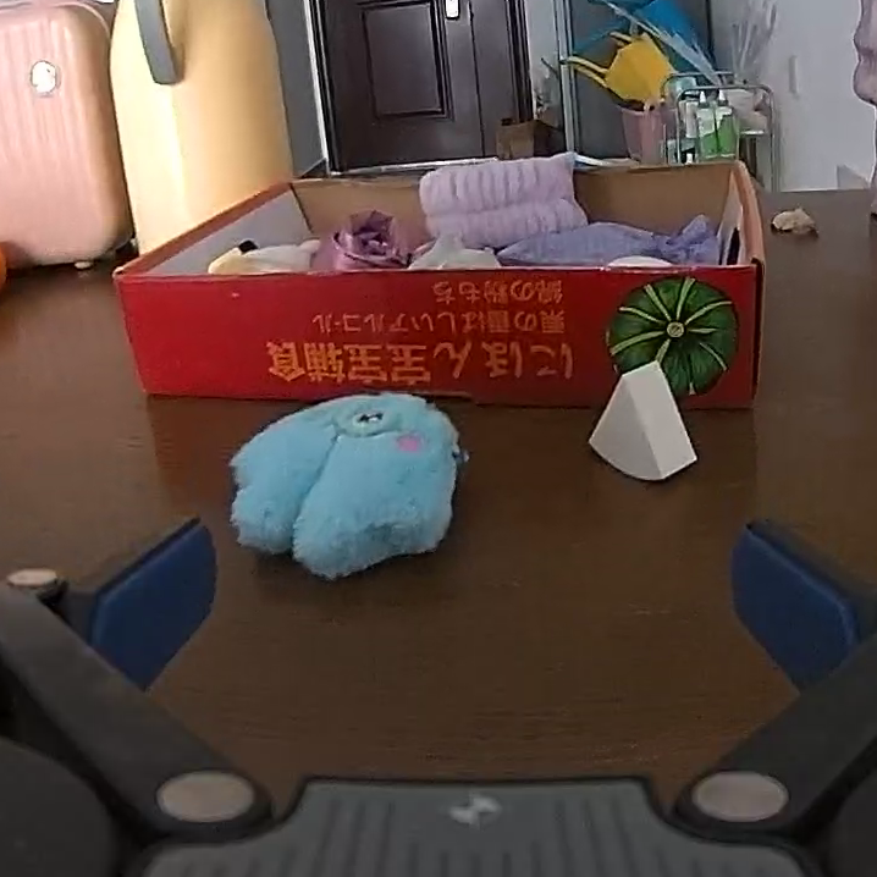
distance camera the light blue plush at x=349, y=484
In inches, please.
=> approx. 12.2 in
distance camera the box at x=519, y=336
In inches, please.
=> approx. 15.9 in
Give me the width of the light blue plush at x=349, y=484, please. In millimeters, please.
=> approx. 86 mm
